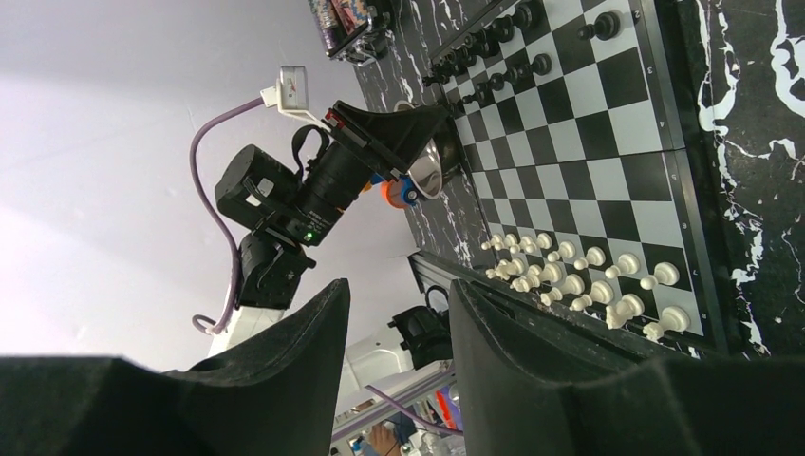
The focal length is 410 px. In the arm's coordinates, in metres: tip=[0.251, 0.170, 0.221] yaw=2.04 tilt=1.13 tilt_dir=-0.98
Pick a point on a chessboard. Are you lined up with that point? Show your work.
Chessboard: at (557, 73)
Spot straight below the gripper: (783, 123)
Offset right in the image ≈ -0.130 m
Offset up in the image ≈ -0.048 m, ignoring height (the point only appears above the landing spot because of the viewpoint)
Image right, in the arm's axes = (cos(yaw), sin(yaw)) = (cos(2.04), sin(2.04)) = (-0.452, 0.892)
Image up, in the arm's axes = (-sin(yaw), cos(yaw)) = (-0.892, -0.452)
Move = offset right · image right + offset up · image up = -0.130 · (-0.452, 0.892) + (-0.048) · (-0.892, -0.452) = (0.102, -0.094) m
Goal = tip + move = (0.251, 0.170) + (0.102, -0.094) = (0.353, 0.076) m
Distance to move = √(0.102² + (-0.094)²) = 0.139 m
Lined up (within 0.02 m)? 0.139 ≥ 0.02, so no
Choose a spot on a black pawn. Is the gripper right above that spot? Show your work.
Black pawn: at (605, 28)
Spot straight below the gripper: (783, 123)
Offset right in the image ≈ -0.102 m
Offset up in the image ≈ 0.000 m
Image right, in the arm's axes = (cos(yaw), sin(yaw)) = (cos(2.04), sin(2.04)) = (-0.452, 0.892)
Image up, in the arm's axes = (-sin(yaw), cos(yaw)) = (-0.892, -0.452)
Move = offset right · image right + offset up · image up = -0.102 · (-0.452, 0.892) + 0.000 · (-0.892, -0.452) = (0.046, -0.091) m
Goal = tip + move = (0.251, 0.170) + (0.046, -0.091) = (0.297, 0.079) m
Distance to move = √(0.046² + (-0.091)²) = 0.102 m
Lined up (within 0.02 m)? 0.102 ≥ 0.02, so no
